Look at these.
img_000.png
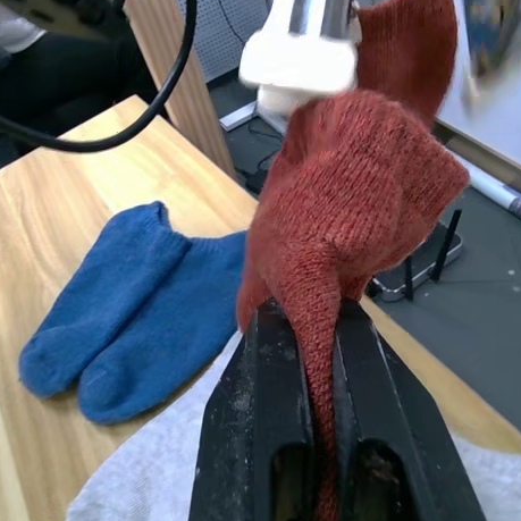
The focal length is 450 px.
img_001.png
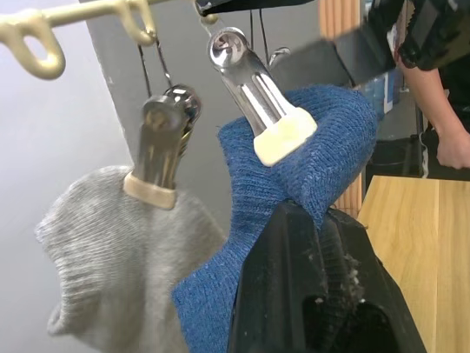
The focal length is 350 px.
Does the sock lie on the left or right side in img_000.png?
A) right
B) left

B

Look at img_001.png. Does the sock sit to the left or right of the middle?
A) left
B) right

B

